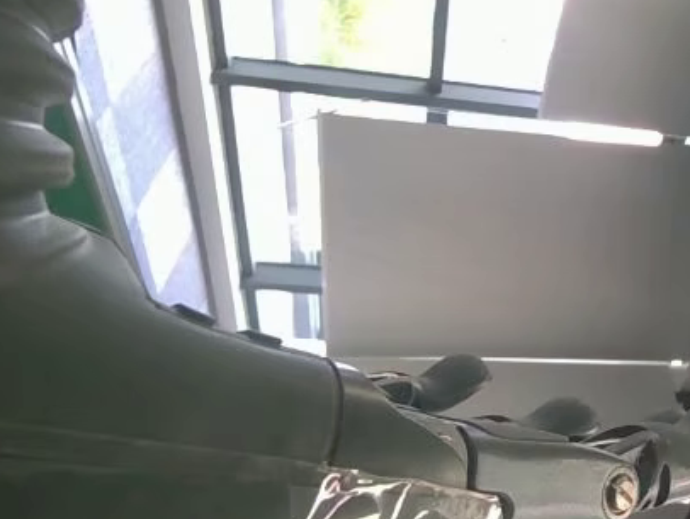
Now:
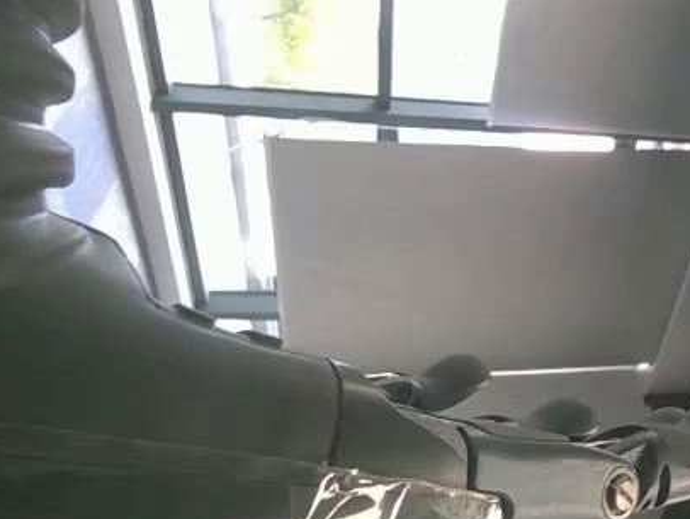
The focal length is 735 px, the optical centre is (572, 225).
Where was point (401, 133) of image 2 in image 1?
[450, 117]
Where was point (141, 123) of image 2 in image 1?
[201, 94]
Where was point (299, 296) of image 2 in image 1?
[343, 273]
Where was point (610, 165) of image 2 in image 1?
[657, 160]
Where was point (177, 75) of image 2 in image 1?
[236, 49]
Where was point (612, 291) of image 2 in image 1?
[651, 287]
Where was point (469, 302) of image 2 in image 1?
[508, 288]
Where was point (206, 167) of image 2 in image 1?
[259, 141]
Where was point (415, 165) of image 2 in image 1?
[463, 150]
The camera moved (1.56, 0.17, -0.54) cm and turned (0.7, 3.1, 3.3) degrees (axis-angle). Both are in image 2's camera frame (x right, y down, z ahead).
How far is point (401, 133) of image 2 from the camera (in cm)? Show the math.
Match in image 1: (450, 117)
Lens distortion: small
Without the rotation = (450, 117) rotated by (-0.7, -3.1, -3.3) degrees = (403, 133)
Shift in x = 403 - 401 = 2 px, too small to triangulate
Estimated depth ~ 350.4 cm
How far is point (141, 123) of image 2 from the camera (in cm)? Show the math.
Match in image 1: (201, 94)
Lens distortion: small
Without the rotation = (201, 94) rotated by (-0.7, -3.1, -3.3) degrees = (143, 123)
Shift in x = 143 - 141 = 2 px, too small to triangulate
Estimated depth ~ 295.3 cm
